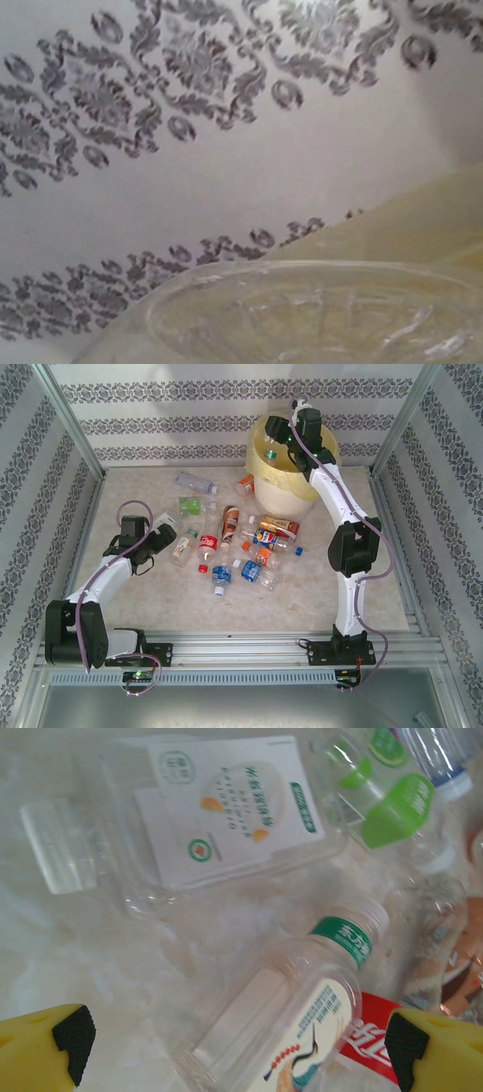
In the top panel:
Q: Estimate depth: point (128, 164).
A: 0.311 m.
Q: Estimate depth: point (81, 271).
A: 0.399 m.
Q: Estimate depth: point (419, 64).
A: 0.216 m.
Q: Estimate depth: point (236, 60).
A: 0.244 m.
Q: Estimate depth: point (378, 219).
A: 0.273 m.
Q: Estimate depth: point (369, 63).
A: 0.224 m.
